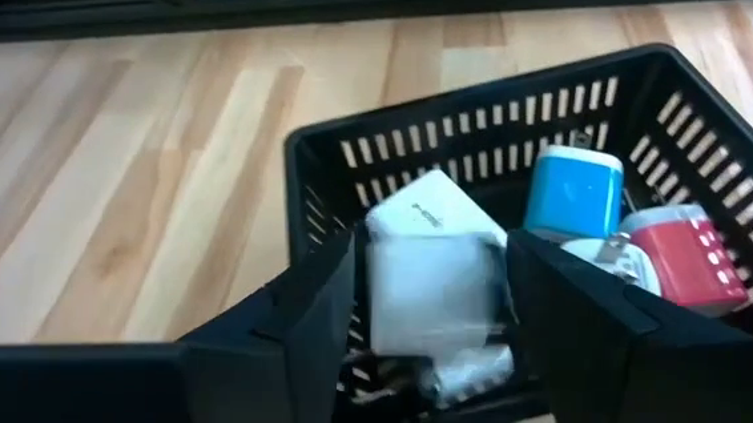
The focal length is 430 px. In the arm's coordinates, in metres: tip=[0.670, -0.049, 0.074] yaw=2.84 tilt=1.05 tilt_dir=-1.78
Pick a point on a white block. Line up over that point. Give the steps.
White block: at (433, 282)
Going straight down, the gripper lands at: (446, 289)
Offset right in the image ≈ -0.004 m
Offset up in the image ≈ 0.003 m
Image right, in the arm's axes = (cos(yaw), sin(yaw)) = (cos(2.84), sin(2.84)) = (-0.955, 0.297)
Image up, in the arm's axes = (-sin(yaw), cos(yaw)) = (-0.297, -0.955)
Move = offset right × image right + offset up × image up = -0.004 × (-0.955, 0.297) + 0.003 × (-0.297, -0.955) = (0.003, -0.004) m
Target = tip + move = (0.670, -0.049) + (0.003, -0.004) = (0.673, -0.053) m
Distance to move = √(0.003² + (-0.004)²) = 0.005 m
Lined up already (within 0.02 m)? 0.005 < 0.02, so yes
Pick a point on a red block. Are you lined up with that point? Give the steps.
Red block: at (673, 253)
Going straight down, the gripper lands at: (446, 289)
Offset right in the image ≈ 0.072 m
Offset up in the image ≈ 0.012 m
Image right, in the arm's axes = (cos(yaw), sin(yaw)) = (cos(2.84), sin(2.84)) = (-0.955, 0.297)
Image up, in the arm's axes = (-sin(yaw), cos(yaw)) = (-0.297, -0.955)
Move = offset right × image right + offset up × image up = 0.072 × (-0.955, 0.297) + 0.012 × (-0.297, -0.955) = (-0.072, 0.010) m
Target = tip + move = (0.670, -0.049) + (-0.072, 0.010) = (0.598, -0.039) m
Distance to move = √((-0.072)² + 0.010²) = 0.073 m
Lined up (within 0.02 m)? 0.073 ≥ 0.02, so no
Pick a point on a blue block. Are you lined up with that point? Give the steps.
Blue block: at (572, 193)
Going straight down, the gripper lands at: (446, 289)
Offset right in the image ≈ 0.047 m
Offset up in the image ≈ 0.038 m
Image right, in the arm's axes = (cos(yaw), sin(yaw)) = (cos(2.84), sin(2.84)) = (-0.955, 0.297)
Image up, in the arm's axes = (-sin(yaw), cos(yaw)) = (-0.297, -0.955)
Move = offset right × image right + offset up × image up = 0.047 × (-0.955, 0.297) + 0.038 × (-0.297, -0.955) = (-0.056, -0.022) m
Target = tip + move = (0.670, -0.049) + (-0.056, -0.022) = (0.614, -0.071) m
Distance to move = √((-0.056)² + (-0.022)²) = 0.060 m
Lined up (within 0.02 m)? 0.060 ≥ 0.02, so no
